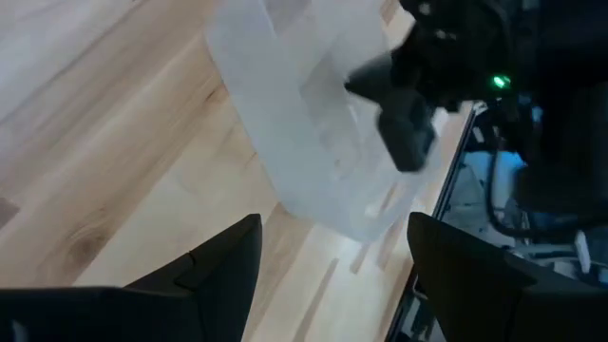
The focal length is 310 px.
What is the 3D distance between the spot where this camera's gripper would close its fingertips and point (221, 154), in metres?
0.14

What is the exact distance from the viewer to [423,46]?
0.21 m

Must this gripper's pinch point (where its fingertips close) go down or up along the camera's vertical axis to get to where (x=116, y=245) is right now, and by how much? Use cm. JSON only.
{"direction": "down", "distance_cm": 2.4}

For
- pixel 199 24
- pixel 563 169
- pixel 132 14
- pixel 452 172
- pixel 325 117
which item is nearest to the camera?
pixel 563 169

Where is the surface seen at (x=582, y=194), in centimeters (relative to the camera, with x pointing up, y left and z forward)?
(-1.0, -14.3, 15.8)

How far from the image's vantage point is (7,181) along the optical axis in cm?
15.4

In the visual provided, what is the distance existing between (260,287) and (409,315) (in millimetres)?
249

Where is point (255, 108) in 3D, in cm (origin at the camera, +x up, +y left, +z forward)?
(5.3, 4.2, 24.8)

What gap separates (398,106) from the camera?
192mm

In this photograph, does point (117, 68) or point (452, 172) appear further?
point (452, 172)

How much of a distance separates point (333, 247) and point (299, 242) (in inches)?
1.81

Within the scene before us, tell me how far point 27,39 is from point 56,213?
92mm

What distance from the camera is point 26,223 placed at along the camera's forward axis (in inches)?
6.25

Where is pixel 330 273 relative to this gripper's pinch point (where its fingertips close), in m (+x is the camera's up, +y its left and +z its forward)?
(-0.080, -0.013, 0.198)

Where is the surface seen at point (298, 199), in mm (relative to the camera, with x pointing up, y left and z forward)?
(-23, 7, 279)

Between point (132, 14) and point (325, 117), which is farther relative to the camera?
point (325, 117)

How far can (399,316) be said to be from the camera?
39.1cm

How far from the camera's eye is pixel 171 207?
0.21m

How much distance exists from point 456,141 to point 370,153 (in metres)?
0.22

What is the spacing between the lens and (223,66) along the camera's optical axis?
230mm

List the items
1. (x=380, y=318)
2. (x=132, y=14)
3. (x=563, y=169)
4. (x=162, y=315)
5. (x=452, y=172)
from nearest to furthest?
1. (x=162, y=315)
2. (x=563, y=169)
3. (x=132, y=14)
4. (x=380, y=318)
5. (x=452, y=172)

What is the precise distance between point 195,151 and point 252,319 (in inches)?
5.61

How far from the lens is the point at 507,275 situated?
0.205 ft

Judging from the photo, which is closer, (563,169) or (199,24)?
(563,169)

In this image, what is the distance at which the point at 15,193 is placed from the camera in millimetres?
156

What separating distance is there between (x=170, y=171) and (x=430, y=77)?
7.50 inches

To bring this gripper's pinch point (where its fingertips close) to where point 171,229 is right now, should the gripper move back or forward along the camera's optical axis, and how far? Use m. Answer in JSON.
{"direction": "forward", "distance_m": 0.097}
